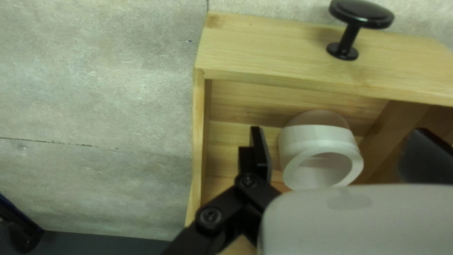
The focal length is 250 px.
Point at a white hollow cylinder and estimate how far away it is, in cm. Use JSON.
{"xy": [321, 160], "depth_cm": 22.9}
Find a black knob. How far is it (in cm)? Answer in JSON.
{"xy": [364, 14], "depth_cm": 11.5}
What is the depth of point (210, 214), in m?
0.096
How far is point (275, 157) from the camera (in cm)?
26.0
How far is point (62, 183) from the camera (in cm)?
35.1
